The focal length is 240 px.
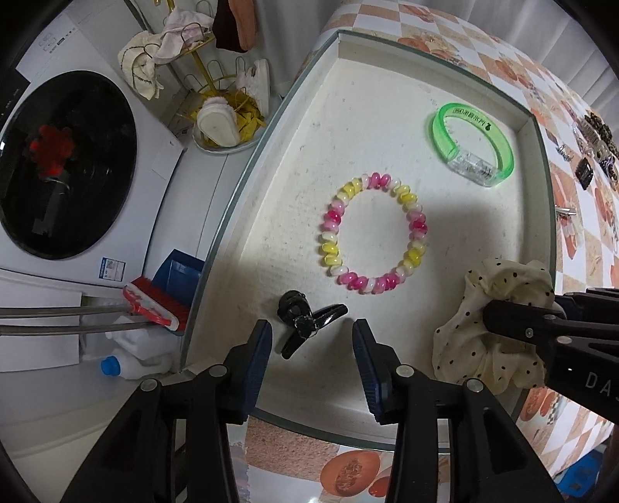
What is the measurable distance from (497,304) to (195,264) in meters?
0.818

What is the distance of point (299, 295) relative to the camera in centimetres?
13.6

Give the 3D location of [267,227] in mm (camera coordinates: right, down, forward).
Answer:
(-28, -23, 148)

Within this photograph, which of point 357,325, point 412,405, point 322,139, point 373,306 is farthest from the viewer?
point 322,139

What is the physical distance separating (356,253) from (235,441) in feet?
0.520

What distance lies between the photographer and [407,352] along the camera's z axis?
0.430 ft

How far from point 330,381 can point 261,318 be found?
57mm

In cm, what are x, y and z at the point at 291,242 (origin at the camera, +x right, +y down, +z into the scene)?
(-1.3, -1.3, 14.5)

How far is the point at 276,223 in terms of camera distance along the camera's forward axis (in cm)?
14.8

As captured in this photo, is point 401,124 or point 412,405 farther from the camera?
point 401,124

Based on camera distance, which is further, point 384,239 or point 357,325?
point 384,239

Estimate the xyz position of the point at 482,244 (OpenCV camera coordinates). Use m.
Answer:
(0.120, -0.014, 0.138)

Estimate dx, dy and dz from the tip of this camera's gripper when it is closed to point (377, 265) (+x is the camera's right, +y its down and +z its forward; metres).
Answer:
(0.038, -0.034, 0.007)

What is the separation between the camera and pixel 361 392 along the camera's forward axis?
0.426ft

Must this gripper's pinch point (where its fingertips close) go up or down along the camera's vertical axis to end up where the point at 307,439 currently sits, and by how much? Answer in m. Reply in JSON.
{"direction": "down", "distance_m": 0.083}

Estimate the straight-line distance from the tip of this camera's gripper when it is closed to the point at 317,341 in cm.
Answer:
1.2

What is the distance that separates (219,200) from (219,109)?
0.323 m

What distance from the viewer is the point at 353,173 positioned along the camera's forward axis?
149mm

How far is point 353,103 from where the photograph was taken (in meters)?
0.160

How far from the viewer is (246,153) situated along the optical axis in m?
0.809

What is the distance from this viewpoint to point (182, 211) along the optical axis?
78.2cm

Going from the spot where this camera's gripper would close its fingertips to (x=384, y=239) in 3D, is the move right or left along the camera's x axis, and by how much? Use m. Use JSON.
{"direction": "right", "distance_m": 0.044}

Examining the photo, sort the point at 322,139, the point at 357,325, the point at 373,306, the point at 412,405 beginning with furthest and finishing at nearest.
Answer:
the point at 322,139, the point at 373,306, the point at 357,325, the point at 412,405

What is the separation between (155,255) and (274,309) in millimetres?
841

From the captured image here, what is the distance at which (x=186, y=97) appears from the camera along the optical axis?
0.887 m

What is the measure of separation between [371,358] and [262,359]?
45 millimetres

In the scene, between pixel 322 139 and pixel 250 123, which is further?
pixel 250 123
